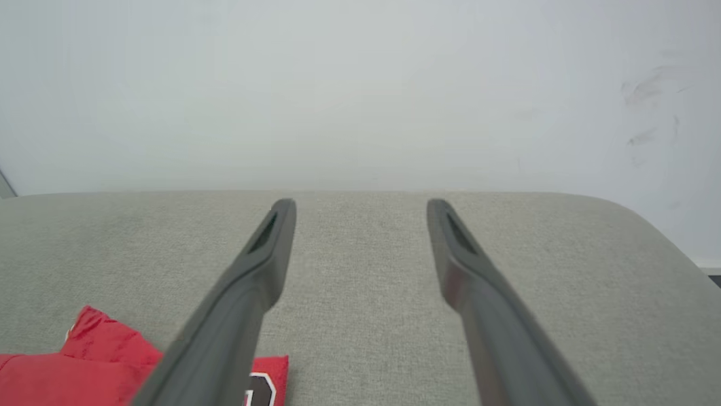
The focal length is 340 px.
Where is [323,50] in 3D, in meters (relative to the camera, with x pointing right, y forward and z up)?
(-0.064, 0.558, 0.260)

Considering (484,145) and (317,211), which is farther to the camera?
(484,145)

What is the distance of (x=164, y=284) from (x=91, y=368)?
0.10 m

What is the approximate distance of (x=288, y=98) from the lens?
607mm

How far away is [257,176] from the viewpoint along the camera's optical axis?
0.70 meters

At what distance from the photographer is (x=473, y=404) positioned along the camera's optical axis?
9.32 inches

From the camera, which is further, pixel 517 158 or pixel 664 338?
pixel 517 158

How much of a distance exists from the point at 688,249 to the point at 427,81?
0.67 m

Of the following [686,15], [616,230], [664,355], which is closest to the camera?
[664,355]

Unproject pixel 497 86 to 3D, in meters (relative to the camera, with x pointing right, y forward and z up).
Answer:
(0.233, 0.561, 0.200)

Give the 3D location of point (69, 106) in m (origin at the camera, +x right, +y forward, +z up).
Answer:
(-0.608, 0.664, 0.201)

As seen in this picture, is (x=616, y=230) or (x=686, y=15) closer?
(x=616, y=230)

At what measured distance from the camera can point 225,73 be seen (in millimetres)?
595

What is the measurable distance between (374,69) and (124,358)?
514mm

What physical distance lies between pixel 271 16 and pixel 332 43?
11.0 cm

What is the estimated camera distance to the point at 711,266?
0.70m

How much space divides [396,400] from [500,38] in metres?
0.53

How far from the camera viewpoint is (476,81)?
1.840 feet

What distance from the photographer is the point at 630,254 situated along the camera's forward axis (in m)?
0.36

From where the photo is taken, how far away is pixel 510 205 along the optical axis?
0.45 meters

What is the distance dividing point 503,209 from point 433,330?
0.23 meters

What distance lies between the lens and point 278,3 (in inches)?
20.78

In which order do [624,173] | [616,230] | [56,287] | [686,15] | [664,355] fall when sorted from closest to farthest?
[664,355], [56,287], [616,230], [686,15], [624,173]
